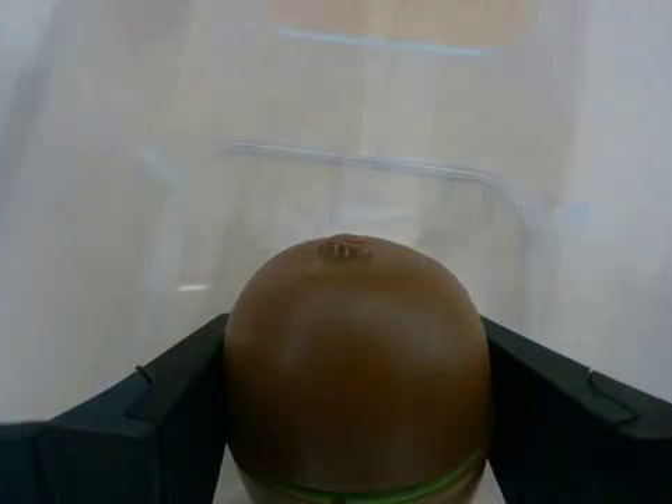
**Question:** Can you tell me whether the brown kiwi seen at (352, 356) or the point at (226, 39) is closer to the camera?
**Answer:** The brown kiwi seen at (352, 356)

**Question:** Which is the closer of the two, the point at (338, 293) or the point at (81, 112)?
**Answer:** The point at (338, 293)

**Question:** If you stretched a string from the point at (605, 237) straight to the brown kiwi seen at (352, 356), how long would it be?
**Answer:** 12.0 cm

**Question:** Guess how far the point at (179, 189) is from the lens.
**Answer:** 15.1 cm

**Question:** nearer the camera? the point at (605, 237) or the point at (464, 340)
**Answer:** The point at (464, 340)

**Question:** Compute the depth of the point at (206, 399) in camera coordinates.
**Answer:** 7.5 cm

